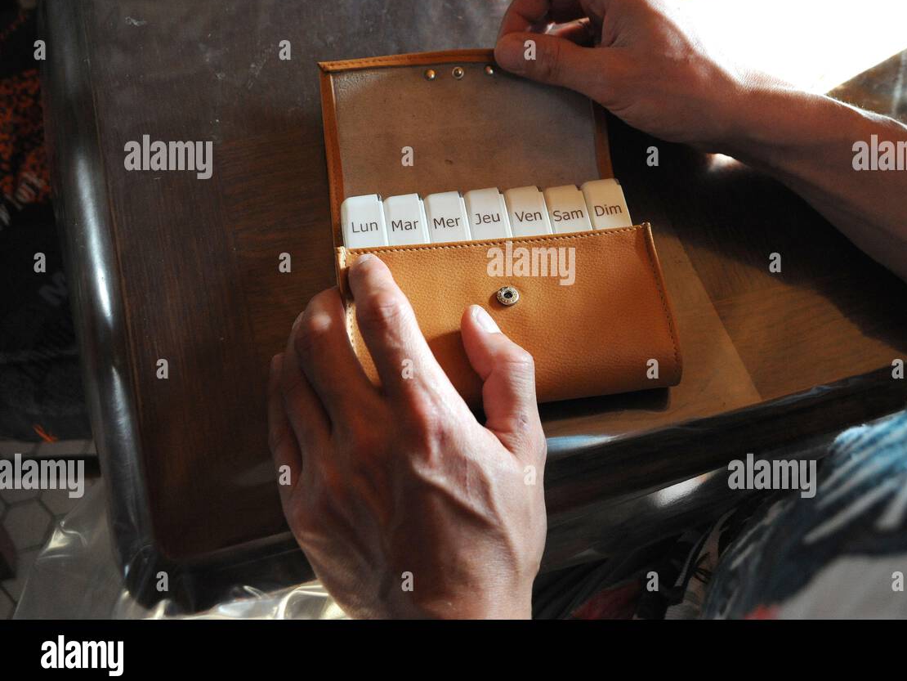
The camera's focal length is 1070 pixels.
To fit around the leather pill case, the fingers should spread 141 mm.
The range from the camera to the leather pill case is 440 mm.
